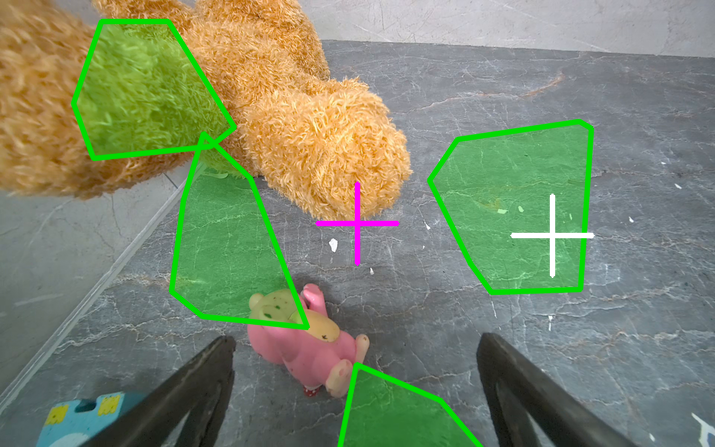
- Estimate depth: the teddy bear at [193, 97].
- 128 millimeters
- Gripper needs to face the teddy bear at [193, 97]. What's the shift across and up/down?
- Left 84 millimeters, up 80 millimeters
